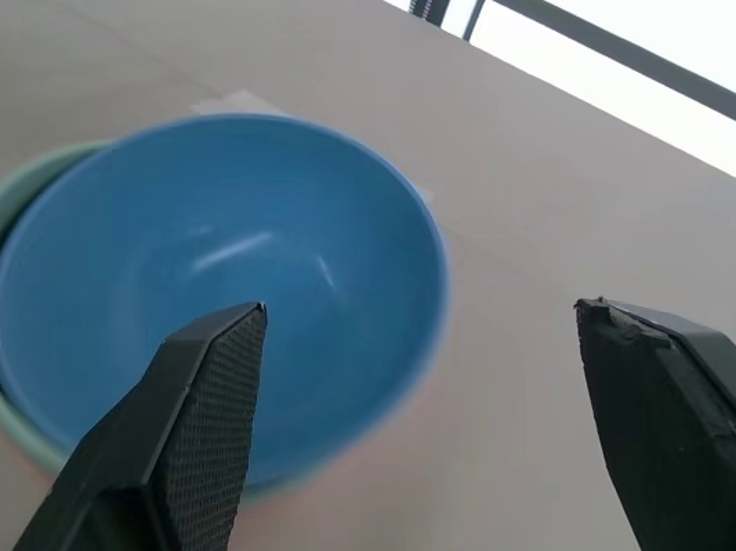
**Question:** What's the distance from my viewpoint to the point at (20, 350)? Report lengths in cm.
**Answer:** 15.7

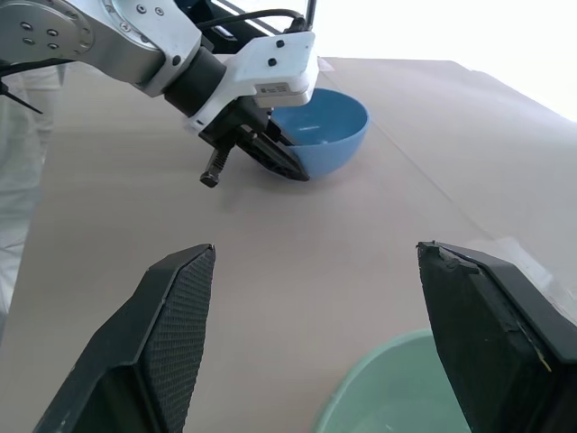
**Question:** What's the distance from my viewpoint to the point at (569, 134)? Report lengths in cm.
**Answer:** 56.9

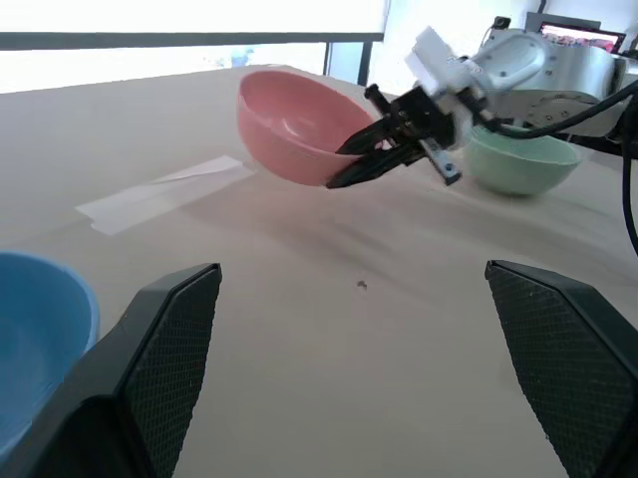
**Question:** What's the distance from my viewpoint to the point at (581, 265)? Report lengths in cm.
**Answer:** 35.6

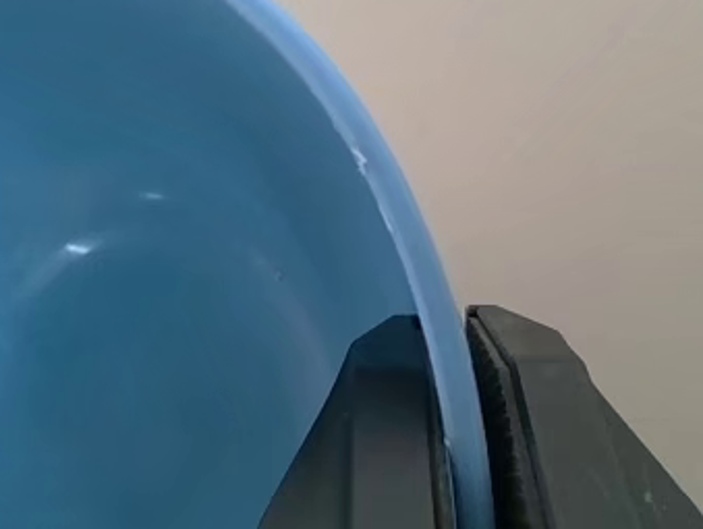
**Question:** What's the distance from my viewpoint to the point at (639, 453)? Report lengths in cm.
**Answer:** 6.6

